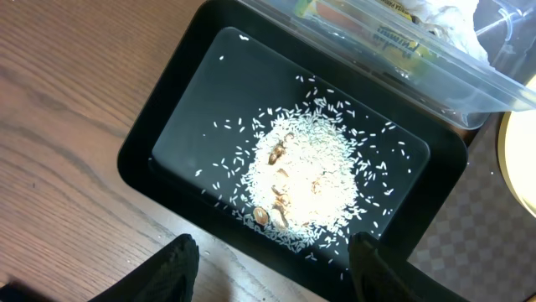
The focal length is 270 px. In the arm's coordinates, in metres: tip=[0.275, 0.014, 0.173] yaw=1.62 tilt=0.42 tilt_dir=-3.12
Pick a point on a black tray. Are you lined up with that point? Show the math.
Black tray: pixel (159, 164)
Spot straight below the gripper: (266, 178)
Gap right in the image ≈ -0.110 m
Gap up in the image ≈ 0.011 m
Image right, in the arm's axes = (cos(yaw), sin(yaw)) = (cos(1.62), sin(1.62)) = (-0.049, 0.999)
Image up, in the arm's axes = (-sin(yaw), cos(yaw)) = (-0.999, -0.049)
Move = gap right · image right + gap up · image up = -0.110 · (-0.049, 0.999) + 0.011 · (-0.999, -0.049) = (-0.006, -0.110) m
Target = tip + move = (0.275, 0.014) + (-0.006, -0.110) = (0.269, -0.096) m
Distance to move = √((-0.006)² + (-0.110)²) = 0.110 m
Lined up (within 0.02 m)? 0.110 ≥ 0.02, so no
